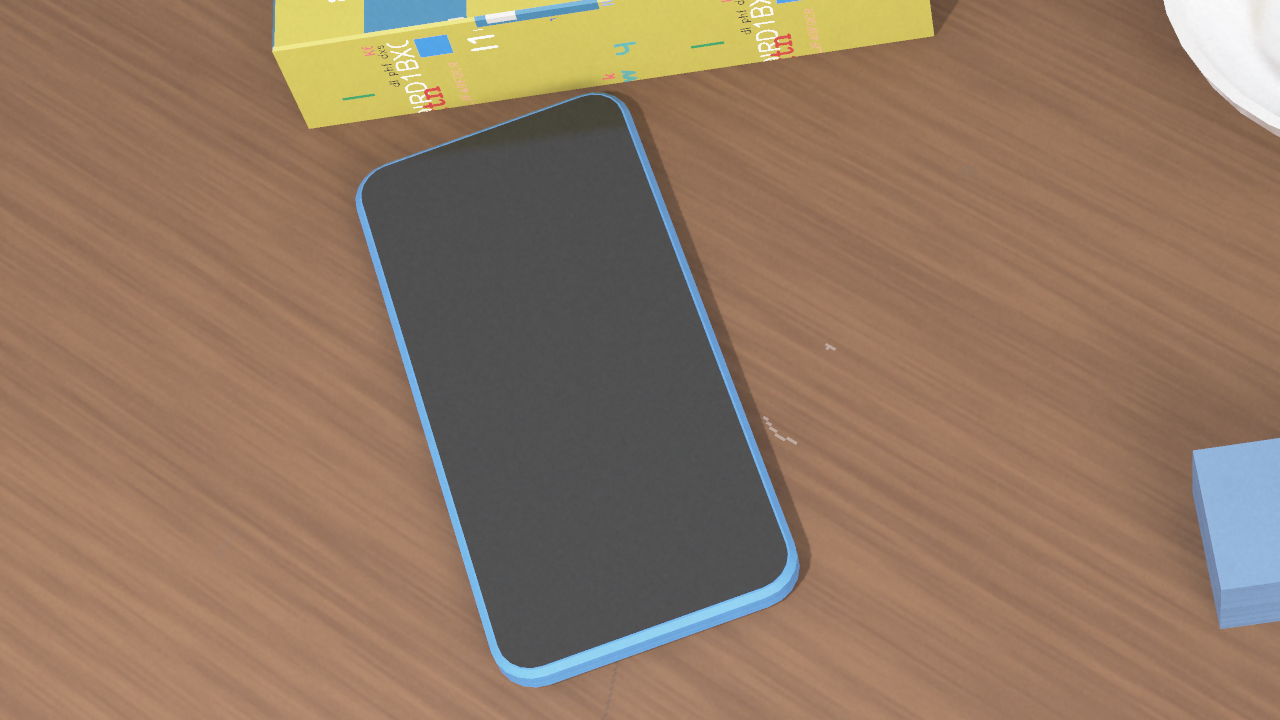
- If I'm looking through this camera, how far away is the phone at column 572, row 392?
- About 26.1 inches.
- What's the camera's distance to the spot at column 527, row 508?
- About 25.6 inches.
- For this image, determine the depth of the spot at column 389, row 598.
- About 25.7 inches.
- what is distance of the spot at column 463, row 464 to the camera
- About 25.9 inches.
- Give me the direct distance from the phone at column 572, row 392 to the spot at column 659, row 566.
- About 2.1 inches.
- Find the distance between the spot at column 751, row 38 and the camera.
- About 27.7 inches.
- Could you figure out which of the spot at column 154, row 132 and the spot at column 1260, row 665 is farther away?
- The spot at column 154, row 132.
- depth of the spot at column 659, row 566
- About 25.0 inches.
